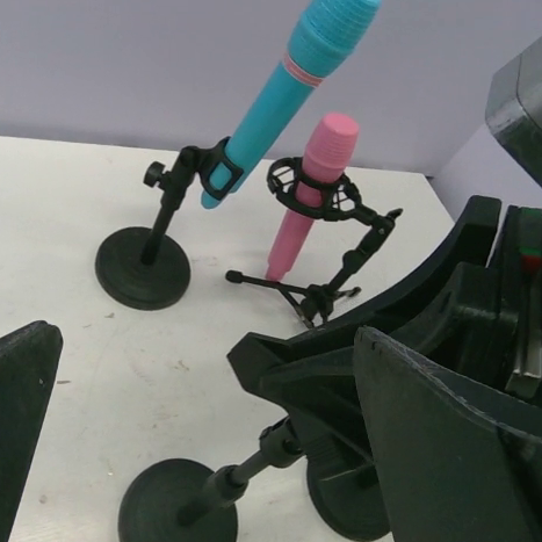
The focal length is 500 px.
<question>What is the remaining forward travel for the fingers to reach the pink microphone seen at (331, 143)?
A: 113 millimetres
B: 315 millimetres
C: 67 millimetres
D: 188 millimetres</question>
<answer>B</answer>
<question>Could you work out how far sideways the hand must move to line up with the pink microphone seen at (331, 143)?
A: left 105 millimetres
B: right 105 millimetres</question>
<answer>B</answer>
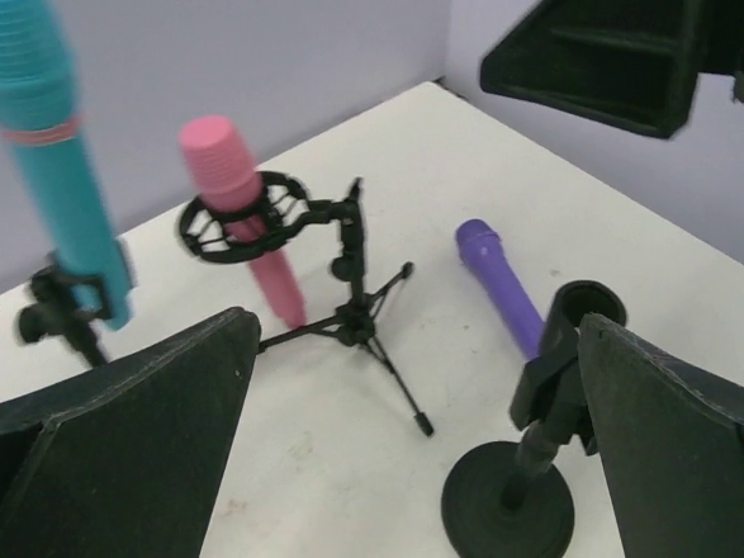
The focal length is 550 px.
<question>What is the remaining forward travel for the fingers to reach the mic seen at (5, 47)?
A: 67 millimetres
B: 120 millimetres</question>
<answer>B</answer>
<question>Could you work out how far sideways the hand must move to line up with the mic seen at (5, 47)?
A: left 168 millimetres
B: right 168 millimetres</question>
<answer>A</answer>
